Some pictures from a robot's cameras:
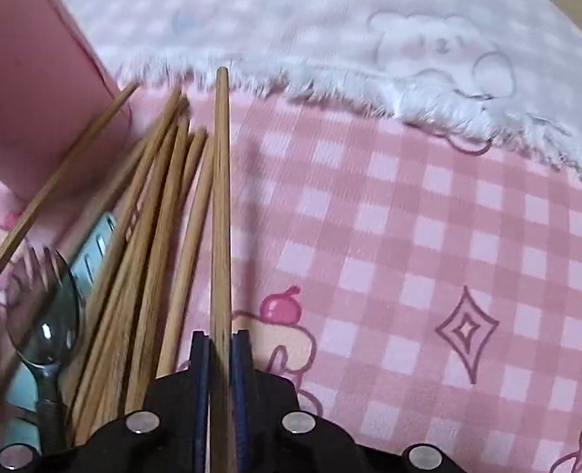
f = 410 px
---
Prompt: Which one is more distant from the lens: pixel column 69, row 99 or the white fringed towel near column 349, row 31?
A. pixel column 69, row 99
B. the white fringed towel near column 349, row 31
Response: B

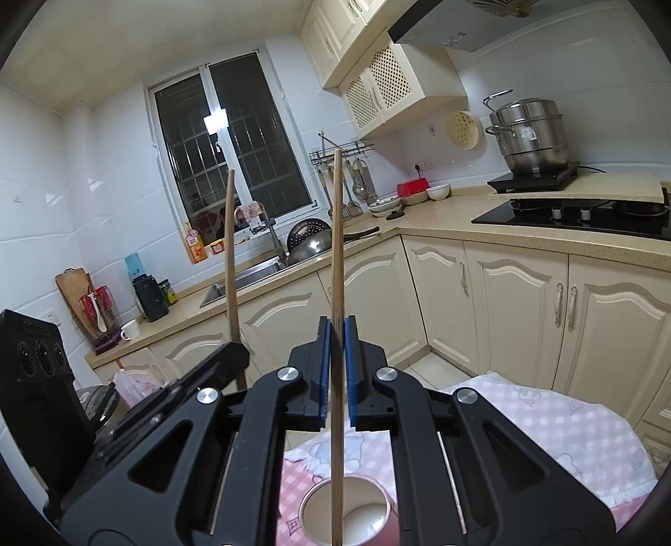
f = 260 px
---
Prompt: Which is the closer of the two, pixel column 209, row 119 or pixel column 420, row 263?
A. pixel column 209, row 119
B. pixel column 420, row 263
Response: B

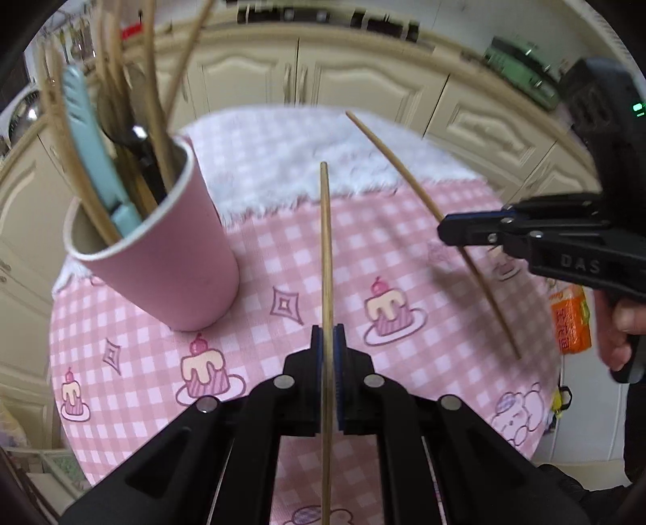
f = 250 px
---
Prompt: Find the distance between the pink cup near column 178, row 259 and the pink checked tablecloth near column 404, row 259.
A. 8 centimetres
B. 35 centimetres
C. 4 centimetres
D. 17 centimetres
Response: D

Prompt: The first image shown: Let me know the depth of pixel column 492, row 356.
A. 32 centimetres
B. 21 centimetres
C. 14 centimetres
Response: C

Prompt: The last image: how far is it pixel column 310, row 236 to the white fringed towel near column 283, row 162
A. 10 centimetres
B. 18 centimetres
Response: A

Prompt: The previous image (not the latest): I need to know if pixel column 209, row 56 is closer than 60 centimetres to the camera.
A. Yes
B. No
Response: B

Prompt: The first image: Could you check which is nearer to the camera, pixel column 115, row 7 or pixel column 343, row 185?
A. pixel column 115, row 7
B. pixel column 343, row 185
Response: B

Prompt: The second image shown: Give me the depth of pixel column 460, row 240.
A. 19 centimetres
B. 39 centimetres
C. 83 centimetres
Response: C

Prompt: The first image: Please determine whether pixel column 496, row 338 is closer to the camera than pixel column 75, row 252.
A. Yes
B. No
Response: A

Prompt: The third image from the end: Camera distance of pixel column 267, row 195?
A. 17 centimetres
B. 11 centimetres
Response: A

